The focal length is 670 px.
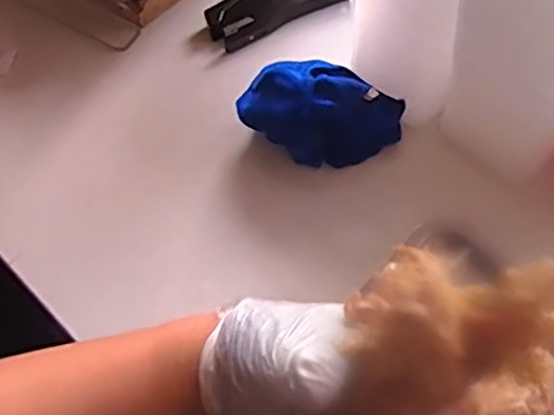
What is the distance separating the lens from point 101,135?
0.766m

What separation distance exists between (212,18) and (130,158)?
187mm

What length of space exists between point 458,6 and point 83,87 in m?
0.451

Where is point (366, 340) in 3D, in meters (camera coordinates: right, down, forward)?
(0.041, 0.059, 0.312)

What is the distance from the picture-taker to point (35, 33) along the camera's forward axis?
81.3 cm

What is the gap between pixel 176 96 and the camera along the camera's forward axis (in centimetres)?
77.6

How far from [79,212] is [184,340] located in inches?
15.29

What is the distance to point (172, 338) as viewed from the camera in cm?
37.9

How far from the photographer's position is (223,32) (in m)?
0.777

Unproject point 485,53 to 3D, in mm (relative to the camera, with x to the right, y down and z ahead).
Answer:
(185, -136, 572)

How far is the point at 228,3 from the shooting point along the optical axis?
776 mm

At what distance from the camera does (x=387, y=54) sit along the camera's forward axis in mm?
666

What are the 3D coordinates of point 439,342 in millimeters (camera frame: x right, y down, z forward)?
(68, 55, 285)

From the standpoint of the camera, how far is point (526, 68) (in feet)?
1.807

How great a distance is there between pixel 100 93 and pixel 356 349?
565 mm

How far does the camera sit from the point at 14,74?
79.5 centimetres

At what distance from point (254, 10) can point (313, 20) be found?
72mm
